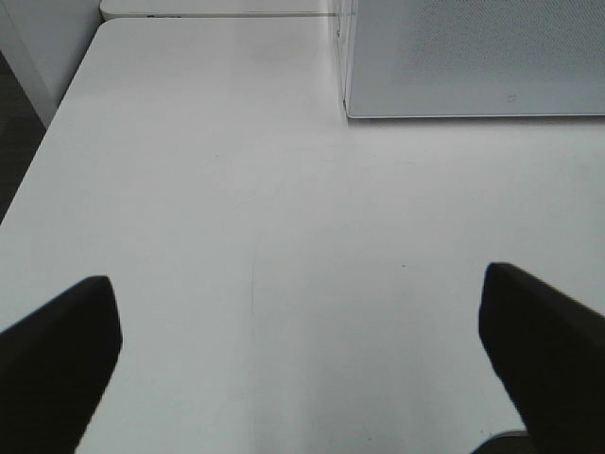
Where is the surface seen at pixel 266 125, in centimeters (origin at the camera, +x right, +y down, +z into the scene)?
(-4.1, -9.5, 54.9)

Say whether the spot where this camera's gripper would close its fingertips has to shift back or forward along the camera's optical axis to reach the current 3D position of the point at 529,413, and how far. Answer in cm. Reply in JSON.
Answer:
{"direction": "back", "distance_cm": 1.8}

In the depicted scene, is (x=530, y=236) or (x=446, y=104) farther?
(x=446, y=104)

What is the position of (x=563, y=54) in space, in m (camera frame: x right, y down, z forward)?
(0.264, -0.152, 0.473)

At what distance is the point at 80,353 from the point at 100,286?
16 millimetres

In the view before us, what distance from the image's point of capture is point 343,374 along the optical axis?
0.36 m

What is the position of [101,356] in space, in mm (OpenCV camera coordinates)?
(-47, 35, 111)

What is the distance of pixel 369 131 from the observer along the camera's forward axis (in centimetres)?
54.0

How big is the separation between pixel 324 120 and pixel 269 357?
29.2cm

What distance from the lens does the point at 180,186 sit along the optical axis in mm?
489

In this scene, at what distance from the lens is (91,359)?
0.11 m

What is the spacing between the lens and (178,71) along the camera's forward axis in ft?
2.02

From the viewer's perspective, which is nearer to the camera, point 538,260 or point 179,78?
point 538,260

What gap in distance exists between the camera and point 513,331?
0.11 meters

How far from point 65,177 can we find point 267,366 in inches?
11.84

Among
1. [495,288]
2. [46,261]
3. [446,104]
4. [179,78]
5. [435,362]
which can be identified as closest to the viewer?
[495,288]

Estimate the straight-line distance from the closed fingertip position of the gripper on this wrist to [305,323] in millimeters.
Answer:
277

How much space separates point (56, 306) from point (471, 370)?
34.1cm

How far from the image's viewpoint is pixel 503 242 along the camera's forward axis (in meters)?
0.44

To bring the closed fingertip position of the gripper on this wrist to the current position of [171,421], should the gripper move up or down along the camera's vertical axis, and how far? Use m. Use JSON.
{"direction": "down", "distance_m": 0.125}

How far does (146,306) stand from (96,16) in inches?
20.00

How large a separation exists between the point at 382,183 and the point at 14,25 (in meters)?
0.42

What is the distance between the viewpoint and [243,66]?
62.3 cm

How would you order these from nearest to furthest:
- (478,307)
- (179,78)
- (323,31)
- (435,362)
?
(435,362) < (478,307) < (179,78) < (323,31)

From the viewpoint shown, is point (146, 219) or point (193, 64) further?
point (193, 64)

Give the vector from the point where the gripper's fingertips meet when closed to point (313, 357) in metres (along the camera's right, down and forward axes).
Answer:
(0.010, 0.088, 0.252)

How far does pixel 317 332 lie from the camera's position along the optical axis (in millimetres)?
385
